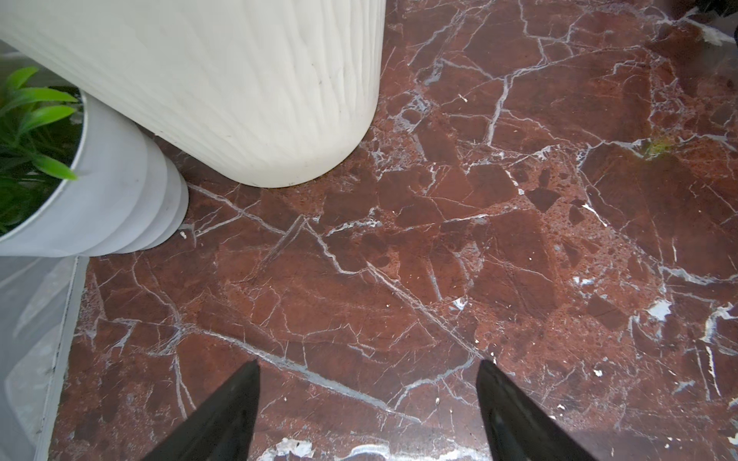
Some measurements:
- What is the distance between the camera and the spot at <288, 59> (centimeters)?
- 13.4 centimeters.
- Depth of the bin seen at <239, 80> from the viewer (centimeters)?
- It's 13.2 centimeters away.
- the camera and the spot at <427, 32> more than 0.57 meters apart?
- nope
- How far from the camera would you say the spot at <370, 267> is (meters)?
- It's roughly 0.248 meters from the lens.
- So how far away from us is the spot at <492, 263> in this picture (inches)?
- 9.6 inches, roughly.
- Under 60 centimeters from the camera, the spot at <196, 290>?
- yep
